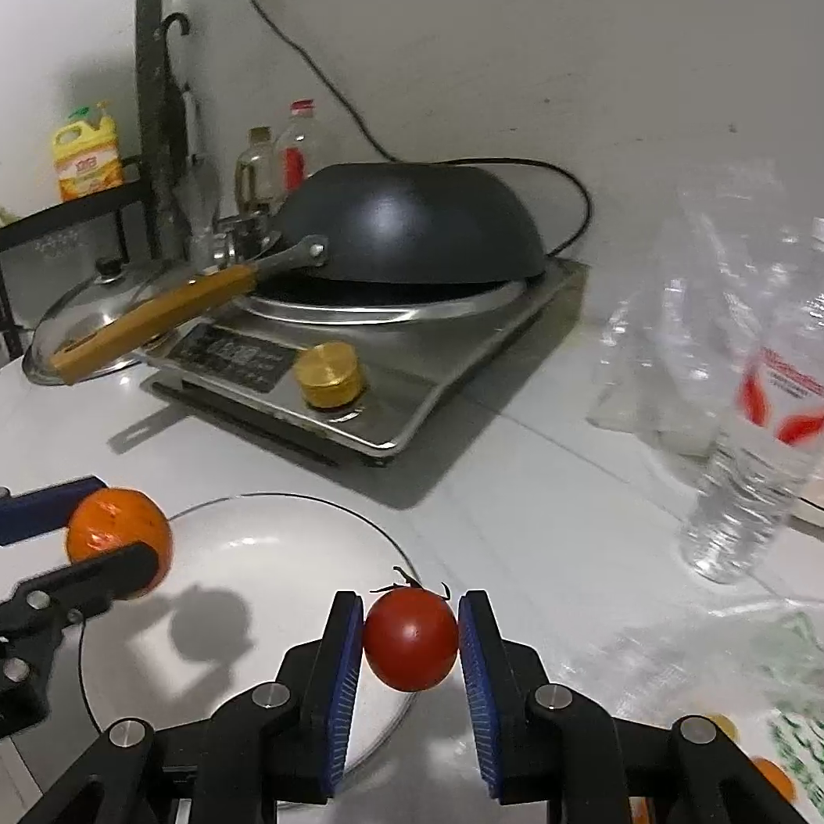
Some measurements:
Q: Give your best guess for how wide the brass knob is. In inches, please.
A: 1.4 inches
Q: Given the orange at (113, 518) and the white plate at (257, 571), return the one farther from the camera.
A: the white plate
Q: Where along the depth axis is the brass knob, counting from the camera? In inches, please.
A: 10.5 inches
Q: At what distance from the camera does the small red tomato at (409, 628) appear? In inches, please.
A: 4.4 inches
